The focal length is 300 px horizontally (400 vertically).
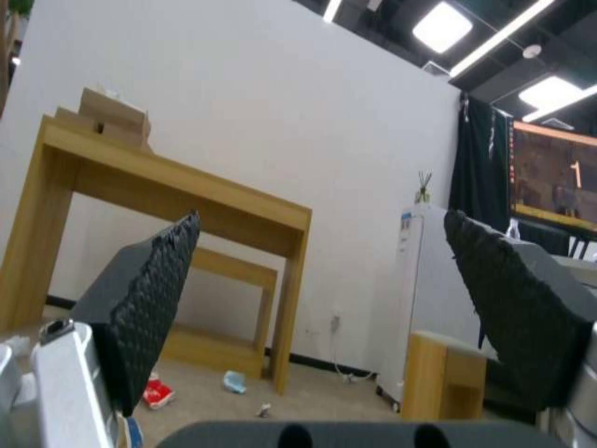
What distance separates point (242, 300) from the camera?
214.8 cm

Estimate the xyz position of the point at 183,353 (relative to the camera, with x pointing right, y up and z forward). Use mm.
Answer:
(-618, -525, 1592)

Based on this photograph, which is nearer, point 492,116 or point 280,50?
point 280,50

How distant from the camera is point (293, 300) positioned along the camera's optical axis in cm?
161.0

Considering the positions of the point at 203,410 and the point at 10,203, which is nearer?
the point at 203,410

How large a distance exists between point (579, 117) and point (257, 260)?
6040mm

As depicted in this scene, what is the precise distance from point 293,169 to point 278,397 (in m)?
1.260

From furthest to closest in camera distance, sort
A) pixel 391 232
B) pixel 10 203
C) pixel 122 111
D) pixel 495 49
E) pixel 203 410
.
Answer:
pixel 495 49 > pixel 391 232 > pixel 10 203 > pixel 122 111 > pixel 203 410

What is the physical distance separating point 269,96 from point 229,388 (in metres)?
1.585

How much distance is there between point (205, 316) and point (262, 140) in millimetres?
1039

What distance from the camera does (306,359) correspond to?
7.380 ft

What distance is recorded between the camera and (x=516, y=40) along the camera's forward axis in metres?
4.544

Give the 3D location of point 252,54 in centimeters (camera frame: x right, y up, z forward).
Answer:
(-35.7, 95.2, 227.1)

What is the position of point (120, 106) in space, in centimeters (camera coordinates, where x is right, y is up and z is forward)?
(-90.5, 44.0, 151.2)

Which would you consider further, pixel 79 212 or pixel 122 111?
pixel 79 212

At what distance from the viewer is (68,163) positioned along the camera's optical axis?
1.599m

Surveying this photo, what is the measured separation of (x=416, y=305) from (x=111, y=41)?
7.892ft

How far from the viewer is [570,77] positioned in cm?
480.5

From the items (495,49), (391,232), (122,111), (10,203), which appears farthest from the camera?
(495,49)

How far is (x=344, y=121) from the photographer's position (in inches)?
96.20

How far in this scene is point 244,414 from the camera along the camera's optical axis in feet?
4.104

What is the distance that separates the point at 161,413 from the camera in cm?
108.3

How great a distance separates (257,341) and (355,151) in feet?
4.480
